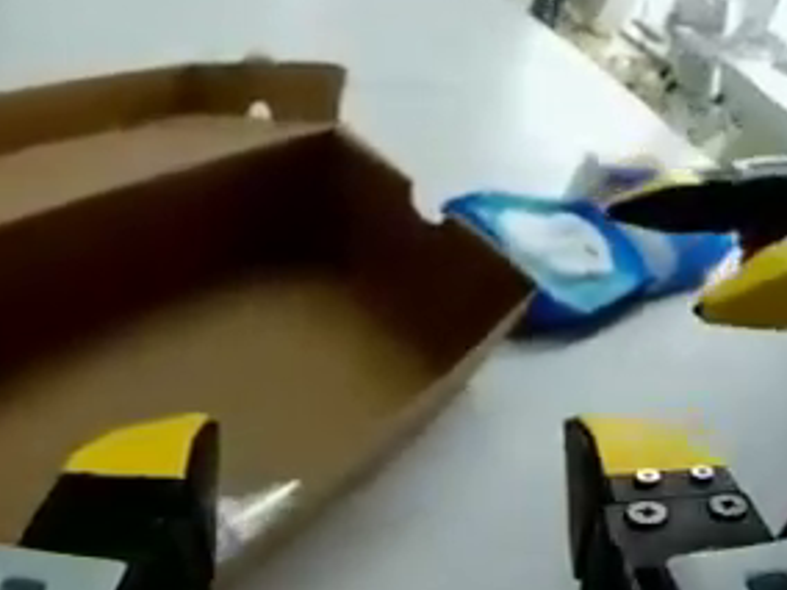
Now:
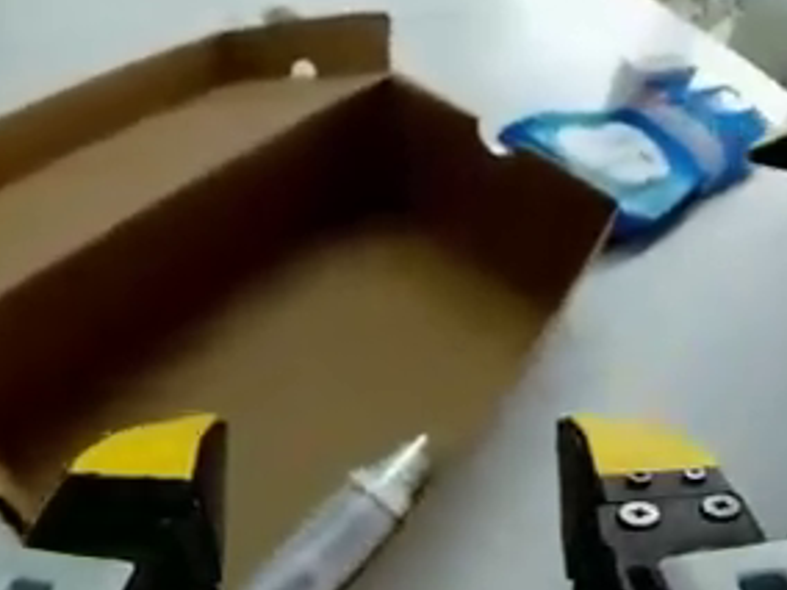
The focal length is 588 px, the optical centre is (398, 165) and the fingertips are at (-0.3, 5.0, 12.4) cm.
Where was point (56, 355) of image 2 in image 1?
out of view
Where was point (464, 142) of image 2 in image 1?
[395, 204]
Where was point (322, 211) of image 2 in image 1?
[254, 249]
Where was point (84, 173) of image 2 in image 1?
[31, 165]
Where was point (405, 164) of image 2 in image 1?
[347, 222]
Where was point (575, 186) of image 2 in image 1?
[498, 263]
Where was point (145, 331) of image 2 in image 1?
[49, 329]
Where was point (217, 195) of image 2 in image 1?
[140, 207]
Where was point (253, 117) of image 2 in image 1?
[195, 144]
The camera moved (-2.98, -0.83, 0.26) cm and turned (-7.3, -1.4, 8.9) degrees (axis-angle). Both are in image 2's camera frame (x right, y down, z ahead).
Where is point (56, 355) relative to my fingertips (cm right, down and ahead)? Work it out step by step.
Same point in image 1: out of view, so can't triangulate
Estimated depth ≈ 20.4 cm
Right of the camera ≈ -14.1 cm
Down from the camera ≈ 7.9 cm
Offset = (right, down, depth) − fingertips = (-14.1, 7.9, 20.4) − (-0.3, 5.0, 12.4) = (-13.8, 2.9, 8.0) cm
Is that point where the fingertips would close? no
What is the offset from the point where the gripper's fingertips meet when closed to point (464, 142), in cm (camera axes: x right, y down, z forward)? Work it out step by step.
Same point in image 1: (395, 204)
Lens distortion: small
Without the rotation = (395, 204) rotated by (7.3, 1.4, -8.9) degrees = (410, 128)
Parallax in x = 410 − 464 = -54 px
Pixels from centre = 410 − 398 = 12 px
Depth = (focal length × move right − pixels from centre × move ahead) / parallax = (588 × (-2.98) − 12 × 0.26) / (-54) = (-1752.24 − 3.12) / (-54) = -1755.36 / (-54) = 32.5 cm
Right of the camera = (x − centre x) × depth / focal length = (464 − 398) × 32.5 / 588 = 3.6 cm
Down from the camera = (y − centre y) × depth / focal length = (142 − 165) × 32.5 / 588 = -1.3 cm
Offset = (right, down, depth) − fingertips = (3.6, -1.3, 32.5) − (-0.3, 5.0, 12.4) = (3.9, -6.3, 20.1) cm
Is that point where the fingertips would close? no
